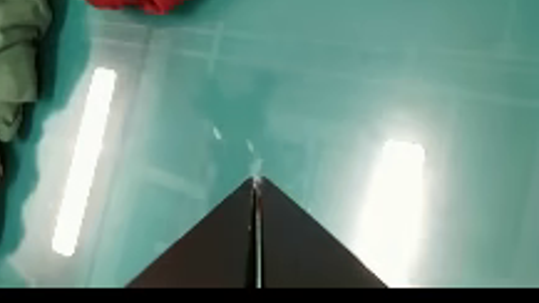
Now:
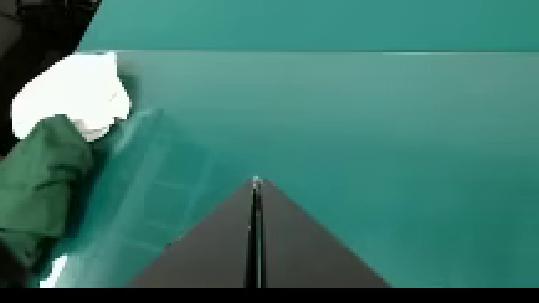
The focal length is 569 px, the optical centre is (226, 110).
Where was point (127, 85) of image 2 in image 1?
out of view
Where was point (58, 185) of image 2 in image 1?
[16, 47]
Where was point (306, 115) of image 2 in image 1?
out of view
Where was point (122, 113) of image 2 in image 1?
out of view
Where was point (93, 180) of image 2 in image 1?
[53, 34]
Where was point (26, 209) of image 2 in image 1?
out of view
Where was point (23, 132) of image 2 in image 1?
out of view
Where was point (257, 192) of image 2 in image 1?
on the gripper
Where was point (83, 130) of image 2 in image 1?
out of view
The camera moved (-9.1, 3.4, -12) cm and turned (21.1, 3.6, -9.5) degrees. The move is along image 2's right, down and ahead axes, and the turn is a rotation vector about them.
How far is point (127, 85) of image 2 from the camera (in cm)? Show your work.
Same point in image 1: out of view, so can't triangulate
Depth by eye: about 101.9 cm
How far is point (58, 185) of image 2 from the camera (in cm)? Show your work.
Same point in image 1: (16, 47)
Lens distortion: small
Corrected for the turn = (16, 47) rotated by (-21.1, -3.6, 9.5) degrees = (-34, 221)
Disparity in x = -34 - 58 = -92 px
Pixels from centre = -34 - 226 = -260 px
Depth = (focal length * move right - pixels from centre * move ahead) / disparity = (569 * (-9.1) - (-260) * (-12)) / (-92) = (-5177.9 - 3120) / (-92) = -8297.9 / (-92) = 90.2 cm
